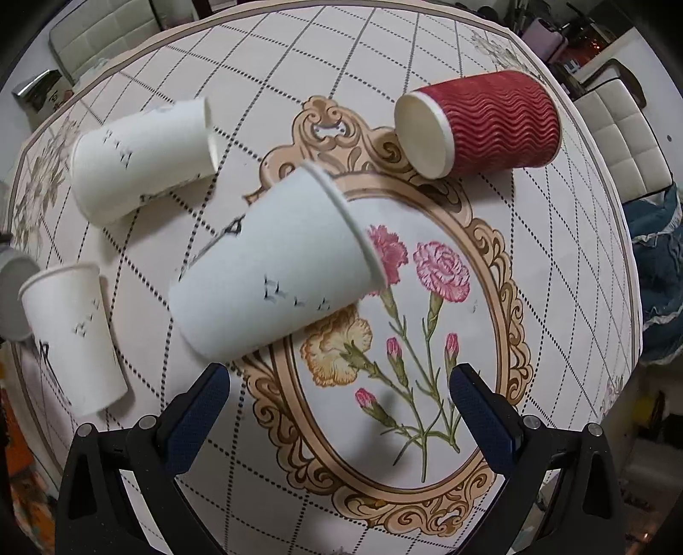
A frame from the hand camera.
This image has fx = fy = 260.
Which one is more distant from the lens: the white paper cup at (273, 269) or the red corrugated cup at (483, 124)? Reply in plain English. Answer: Of the pair the white paper cup at (273, 269) and the red corrugated cup at (483, 124), the one farther out is the red corrugated cup.
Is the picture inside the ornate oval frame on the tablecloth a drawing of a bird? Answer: No, the picture inside the oval frame shows flowers, not a bird.
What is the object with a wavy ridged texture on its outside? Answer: It is a paper cup lying on its side.
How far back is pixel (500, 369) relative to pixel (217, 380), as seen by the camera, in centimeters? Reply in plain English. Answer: Taking pixel (217, 380) as the reference, pixel (500, 369) is farther away by 6.8 centimetres.
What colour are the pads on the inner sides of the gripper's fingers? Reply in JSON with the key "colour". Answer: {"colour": "dark blue"}
